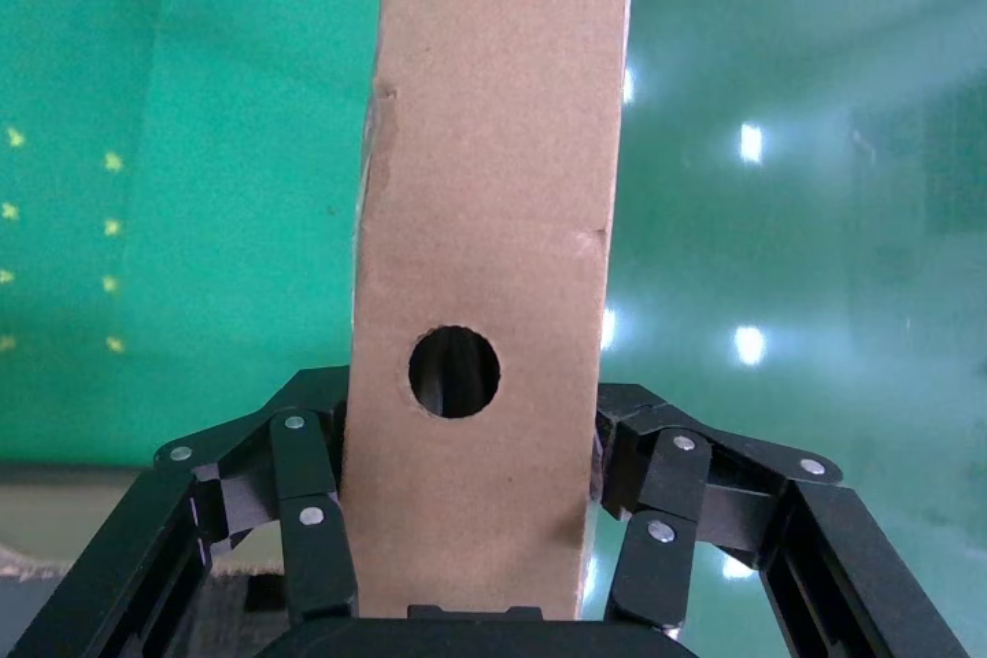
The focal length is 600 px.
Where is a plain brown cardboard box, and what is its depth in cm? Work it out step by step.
Position in the image: (492, 137)
Edge pixels: (357, 298), (600, 315)
Apparent span = √((600 - 357)² + (315 - 298)²) = 244 px
Physical span ≈ 4.7 cm
Distance = focal length · physical span / apparent span = 600 · 4.7 / 244 = 11.6 cm
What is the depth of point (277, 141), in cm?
54.1
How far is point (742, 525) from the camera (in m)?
0.107
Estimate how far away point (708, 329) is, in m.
0.753
